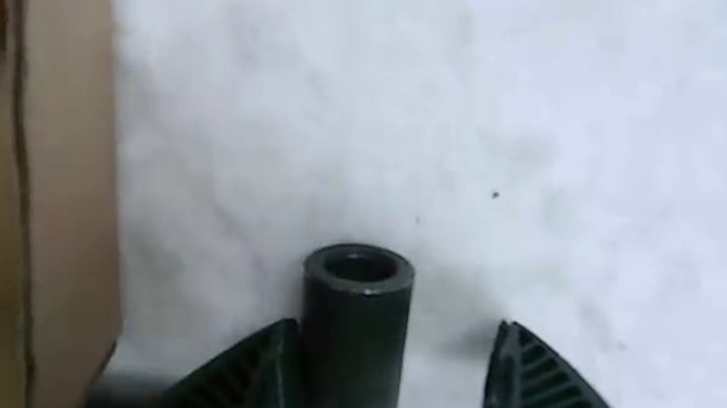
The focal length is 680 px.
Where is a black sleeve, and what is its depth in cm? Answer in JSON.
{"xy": [354, 352], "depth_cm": 11.2}
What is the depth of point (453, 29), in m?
0.107
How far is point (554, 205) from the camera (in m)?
0.118
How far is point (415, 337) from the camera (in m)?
0.130
